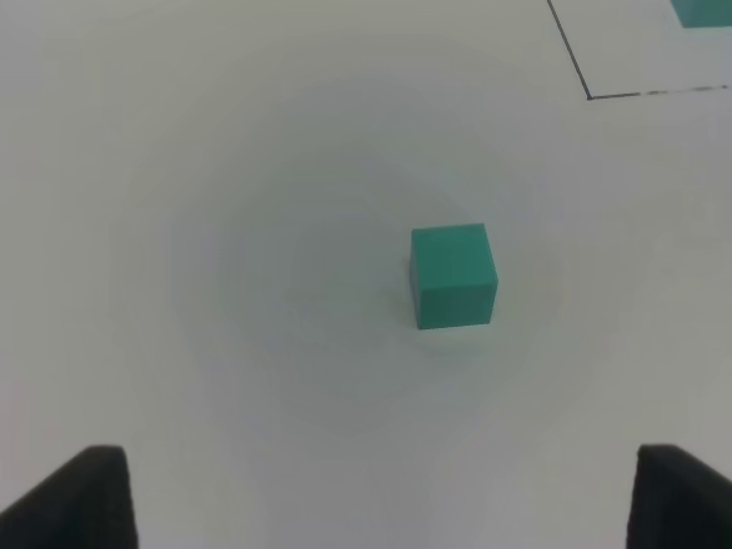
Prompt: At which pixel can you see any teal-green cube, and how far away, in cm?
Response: (452, 275), 39 cm

